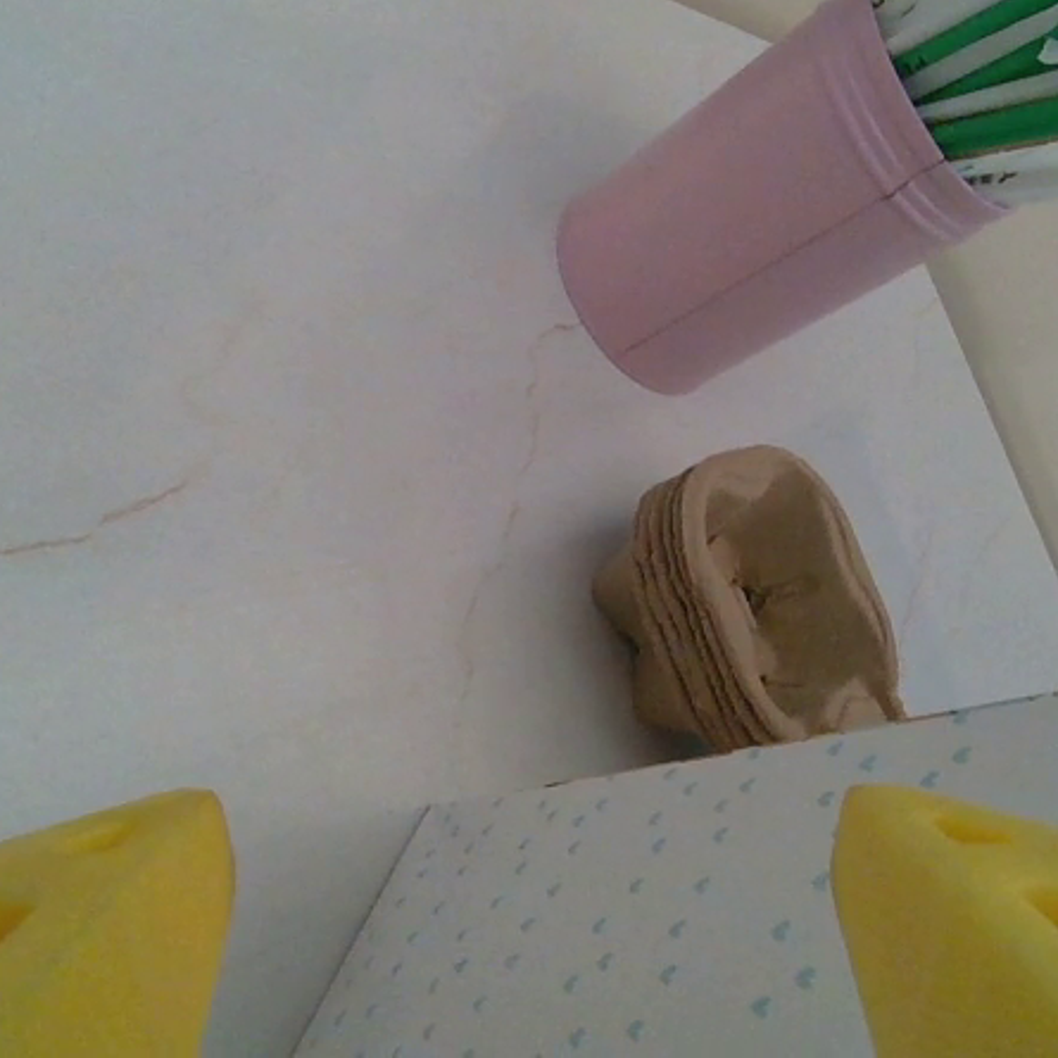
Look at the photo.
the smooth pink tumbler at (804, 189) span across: 3.7 inches.
